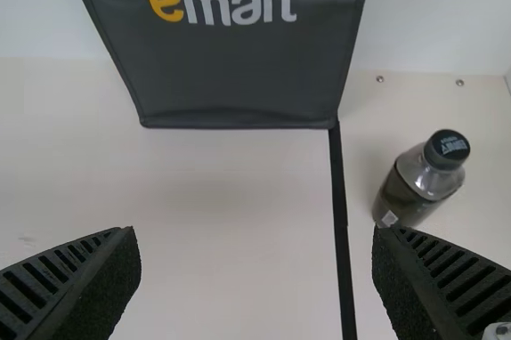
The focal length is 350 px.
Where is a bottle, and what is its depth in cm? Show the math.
Pixel: (425, 175)
Edges: (399, 155), (439, 203)
Span in pixels = √((439 - 399)² + (203 - 155)²) = 62 px
Actual span ≈ 6.6 cm
Depth = focal length × actual span / span in pixels = 350 × 6.6 / 62 = 37.3 cm
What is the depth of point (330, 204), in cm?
48.6
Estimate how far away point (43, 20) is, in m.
0.514
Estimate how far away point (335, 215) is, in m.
0.479
